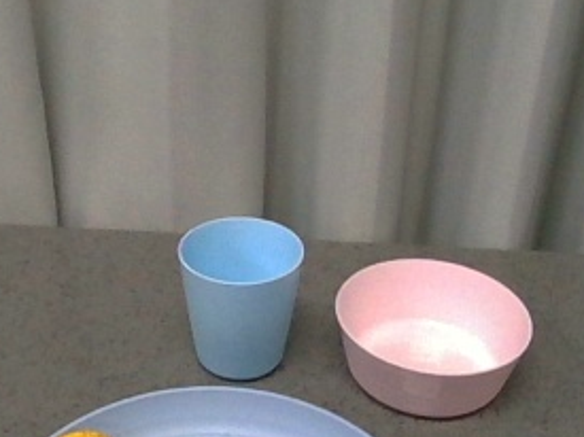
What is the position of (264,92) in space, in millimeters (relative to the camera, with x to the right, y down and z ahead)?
(-22, -96, 648)

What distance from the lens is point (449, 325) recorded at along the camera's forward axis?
1.914 ft

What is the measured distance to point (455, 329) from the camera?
58.0 cm

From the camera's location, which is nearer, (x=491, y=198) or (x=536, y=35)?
(x=536, y=35)

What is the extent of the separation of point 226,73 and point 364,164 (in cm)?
13.1

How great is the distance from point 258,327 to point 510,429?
162 mm

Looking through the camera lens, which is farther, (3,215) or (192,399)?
(3,215)

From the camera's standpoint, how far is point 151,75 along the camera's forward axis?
0.63 metres

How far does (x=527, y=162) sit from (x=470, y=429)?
24.8cm

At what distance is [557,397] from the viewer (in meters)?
0.54

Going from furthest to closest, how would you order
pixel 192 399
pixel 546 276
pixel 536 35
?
pixel 546 276, pixel 536 35, pixel 192 399

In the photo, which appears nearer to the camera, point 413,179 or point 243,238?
point 243,238

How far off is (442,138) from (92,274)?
0.30m

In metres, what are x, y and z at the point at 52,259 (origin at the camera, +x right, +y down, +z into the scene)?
(-0.189, 0.033, 0.650)

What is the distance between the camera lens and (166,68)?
0.62 m

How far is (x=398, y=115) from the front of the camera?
25.76 inches

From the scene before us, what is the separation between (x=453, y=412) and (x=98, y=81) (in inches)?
13.84

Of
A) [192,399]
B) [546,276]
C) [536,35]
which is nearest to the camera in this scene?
[192,399]

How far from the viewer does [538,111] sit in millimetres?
655

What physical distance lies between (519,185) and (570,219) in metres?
0.07

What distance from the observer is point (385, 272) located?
581mm

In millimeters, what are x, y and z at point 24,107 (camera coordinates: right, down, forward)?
(-207, -86, 640)

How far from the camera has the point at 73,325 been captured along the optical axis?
0.58 meters
